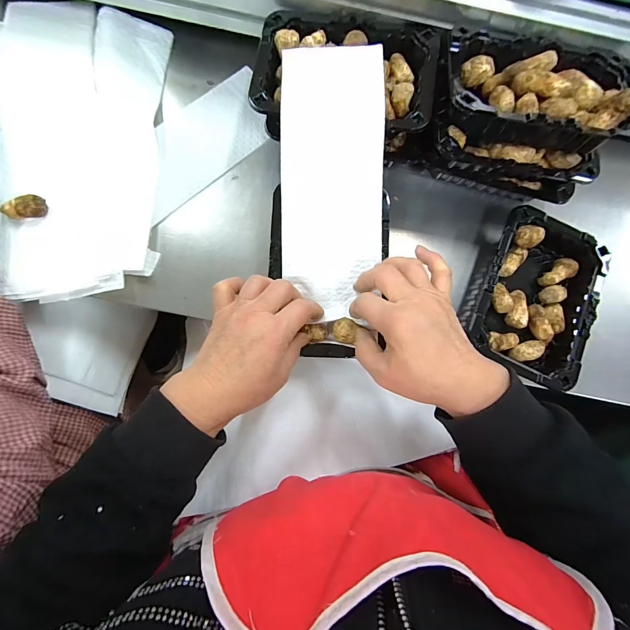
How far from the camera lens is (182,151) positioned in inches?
15.76

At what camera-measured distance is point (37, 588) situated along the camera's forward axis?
8.20 inches

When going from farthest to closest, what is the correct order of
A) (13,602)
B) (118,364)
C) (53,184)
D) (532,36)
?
(118,364)
(53,184)
(532,36)
(13,602)

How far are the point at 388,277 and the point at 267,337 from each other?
11.6 cm

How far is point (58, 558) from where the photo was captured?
217 millimetres

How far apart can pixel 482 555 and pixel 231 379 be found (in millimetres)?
197

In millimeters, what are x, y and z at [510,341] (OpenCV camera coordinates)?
(221, 30, 372)

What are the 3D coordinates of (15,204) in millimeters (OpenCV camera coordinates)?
(-318, -117, 349)

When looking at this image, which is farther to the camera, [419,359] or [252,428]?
[252,428]

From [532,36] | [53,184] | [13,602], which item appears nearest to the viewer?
[13,602]

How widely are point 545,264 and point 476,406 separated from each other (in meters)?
0.254

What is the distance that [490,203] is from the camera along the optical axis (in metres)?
0.429

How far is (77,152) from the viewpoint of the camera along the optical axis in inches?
15.20

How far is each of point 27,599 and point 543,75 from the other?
22.42 inches

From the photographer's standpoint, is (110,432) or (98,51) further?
(98,51)

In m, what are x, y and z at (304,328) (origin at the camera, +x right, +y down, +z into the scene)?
(-0.011, 0.014, 0.337)

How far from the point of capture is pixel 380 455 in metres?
0.356

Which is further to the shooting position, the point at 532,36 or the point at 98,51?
the point at 98,51

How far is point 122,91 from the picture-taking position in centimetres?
40.0

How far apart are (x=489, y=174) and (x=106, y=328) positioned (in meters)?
0.514

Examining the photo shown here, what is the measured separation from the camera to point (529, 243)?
373mm

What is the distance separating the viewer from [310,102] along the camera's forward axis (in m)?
0.333

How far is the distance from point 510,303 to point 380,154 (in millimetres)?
222
